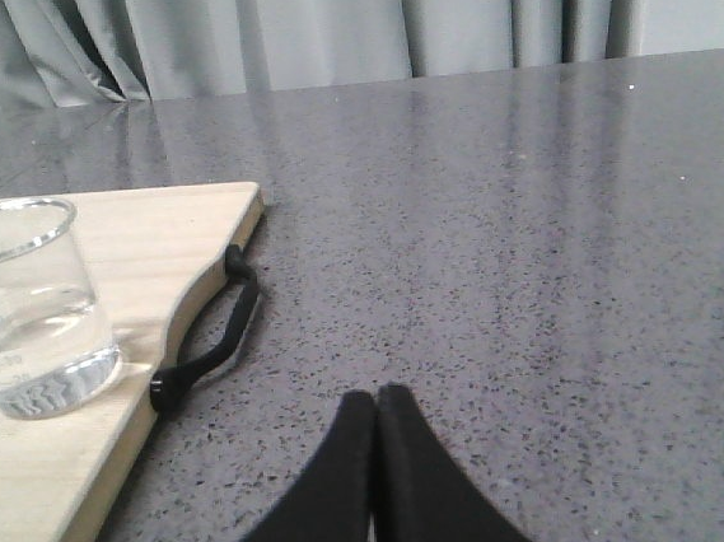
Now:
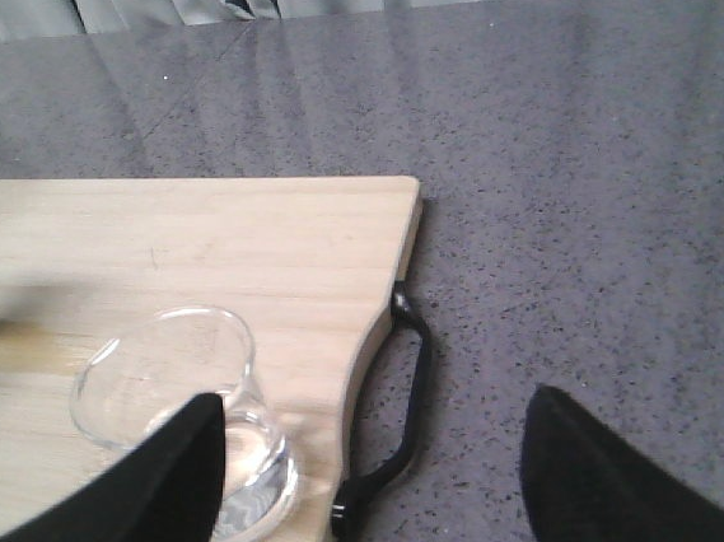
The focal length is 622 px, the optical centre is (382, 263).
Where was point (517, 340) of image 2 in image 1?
[333, 282]
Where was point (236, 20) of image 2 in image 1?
[107, 102]
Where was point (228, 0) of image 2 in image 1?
[100, 84]
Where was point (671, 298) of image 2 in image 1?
[456, 247]
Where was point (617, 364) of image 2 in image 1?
[410, 288]
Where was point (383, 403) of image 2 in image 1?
[212, 332]
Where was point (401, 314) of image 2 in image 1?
[235, 270]
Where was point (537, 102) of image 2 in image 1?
[368, 143]
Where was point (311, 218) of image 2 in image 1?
[158, 212]
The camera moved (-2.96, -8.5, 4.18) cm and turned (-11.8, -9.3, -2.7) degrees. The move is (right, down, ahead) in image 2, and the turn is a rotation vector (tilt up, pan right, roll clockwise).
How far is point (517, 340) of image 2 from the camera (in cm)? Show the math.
Match in image 1: (333, 282)
Lens distortion: small
Corrected for the turn = (333, 282) rotated by (11.8, 9.3, 2.7) degrees = (437, 153)
Parallax in y = 153 - 340 = -187 px
Pixels from centre = 153 - 263 = -110 px
Depth = (focal length * move down - pixels from centre * move ahead) / parallax = (622 * (-8.5) - (-110) * 4.18) / (-187) = (-5287 - (-459.8)) / (-187) = -4827.2 / (-187) = 25.8 cm
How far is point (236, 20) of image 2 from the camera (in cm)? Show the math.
Match in image 1: (107, 102)
Lens distortion: small
Corrected for the turn = (107, 102) rotated by (11.8, 9.3, 2.7) degrees = (215, -42)
Parallax in y = -42 - 20 = -62 px
Pixels from centre = -42 - 263 = -305 px
Depth = (focal length * move down - pixels from centre * move ahead) / parallax = (622 * (-8.5) - (-305) * 4.18) / (-62) = (-5287 - (-1274.9)) / (-62) = -4012.1 / (-62) = 64.7 cm
